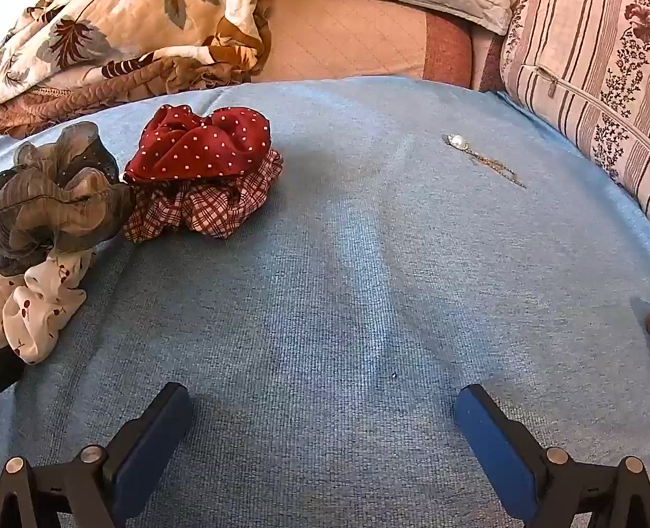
Guess how far the red dotted scrunchie @ column 199, row 141 is from the lens. [mm] Format: JSON

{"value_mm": 141}

Tell me the distance from the viewpoint to the blue cloth @ column 355, row 273. [mm] Format: JSON

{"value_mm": 155}

Tell me the distance from the viewpoint to the checked scrunchie @ column 209, row 205. [mm] Format: JSON

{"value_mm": 156}

Give me the depth of pixel column 551, row 344. [mm] Format: JSON

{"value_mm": 127}

Camera-to-pixel column 495, row 438 range? [mm] Format: JSON

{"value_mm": 73}

Give me the depth of pixel column 473, row 143. [mm] Format: JSON

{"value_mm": 275}

Quick one: depth of pixel column 194, row 406? [mm] Format: JSON

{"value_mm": 107}

